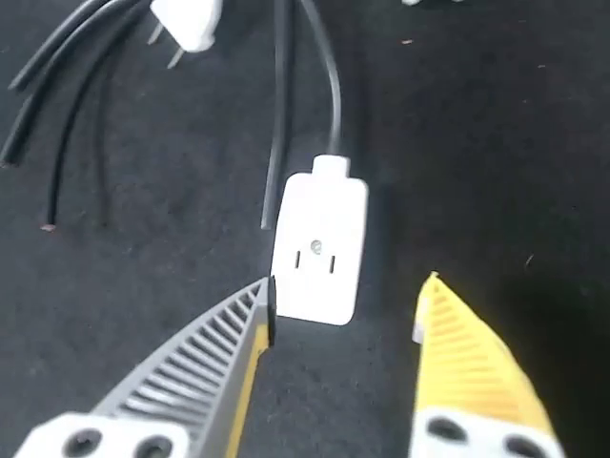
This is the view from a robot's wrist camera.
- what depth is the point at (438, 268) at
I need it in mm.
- Around 157 mm
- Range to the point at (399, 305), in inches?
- Around 6.3 in
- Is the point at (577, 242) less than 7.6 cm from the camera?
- No
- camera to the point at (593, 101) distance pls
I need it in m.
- Around 0.148 m
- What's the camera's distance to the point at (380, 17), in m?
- Around 0.164 m
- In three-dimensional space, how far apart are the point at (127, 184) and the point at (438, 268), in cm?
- Around 13.1 cm
